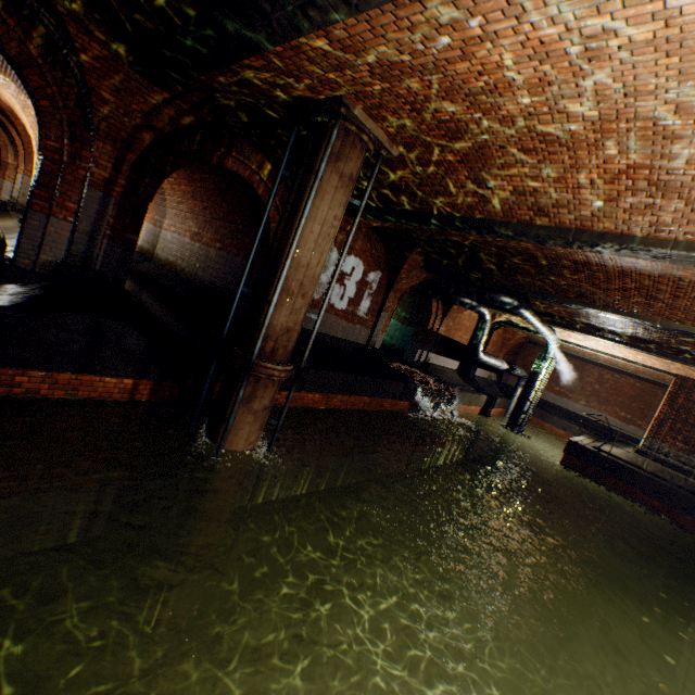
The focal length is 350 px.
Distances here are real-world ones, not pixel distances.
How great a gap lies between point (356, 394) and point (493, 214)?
6.81m

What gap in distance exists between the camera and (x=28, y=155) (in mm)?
16422

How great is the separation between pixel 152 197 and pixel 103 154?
114 centimetres

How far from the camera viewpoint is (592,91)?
3420 millimetres

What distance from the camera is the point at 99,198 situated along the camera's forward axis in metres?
6.83

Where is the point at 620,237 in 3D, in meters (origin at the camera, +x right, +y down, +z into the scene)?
(4.11, -1.66, 5.23)

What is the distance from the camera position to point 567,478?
1559 cm

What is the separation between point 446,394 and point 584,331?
6.06 m

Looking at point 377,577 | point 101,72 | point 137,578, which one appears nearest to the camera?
point 101,72

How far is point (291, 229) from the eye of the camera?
572 cm

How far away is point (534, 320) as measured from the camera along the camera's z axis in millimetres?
14703

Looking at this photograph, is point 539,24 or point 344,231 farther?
point 344,231

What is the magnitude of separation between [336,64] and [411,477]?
1583 cm

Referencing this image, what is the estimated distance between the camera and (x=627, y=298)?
852 centimetres

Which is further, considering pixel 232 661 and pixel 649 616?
pixel 649 616

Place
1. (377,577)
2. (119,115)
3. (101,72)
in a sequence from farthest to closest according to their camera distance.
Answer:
1. (377,577)
2. (119,115)
3. (101,72)

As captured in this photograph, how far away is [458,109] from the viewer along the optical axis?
14.5 ft

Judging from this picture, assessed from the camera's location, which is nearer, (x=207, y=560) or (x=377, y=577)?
(x=207, y=560)

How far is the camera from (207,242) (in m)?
14.1

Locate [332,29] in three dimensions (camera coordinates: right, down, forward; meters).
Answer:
(-0.15, -3.22, 3.52)

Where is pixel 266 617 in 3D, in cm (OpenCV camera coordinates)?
(-182, 606, 780)

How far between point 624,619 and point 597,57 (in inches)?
674

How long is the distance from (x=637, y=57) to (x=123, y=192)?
825 centimetres
